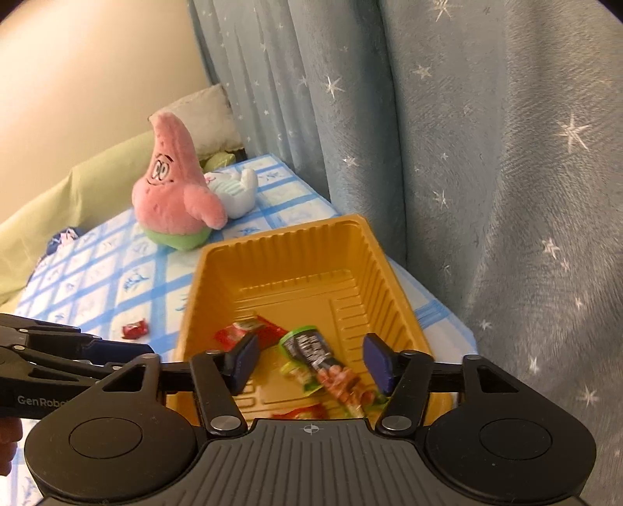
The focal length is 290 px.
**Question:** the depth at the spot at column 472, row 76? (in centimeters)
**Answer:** 21.1

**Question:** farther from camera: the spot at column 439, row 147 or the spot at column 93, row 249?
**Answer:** spot at column 93, row 249

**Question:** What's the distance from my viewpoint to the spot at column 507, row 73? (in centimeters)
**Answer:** 15.4

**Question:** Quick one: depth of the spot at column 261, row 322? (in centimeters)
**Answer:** 30.5

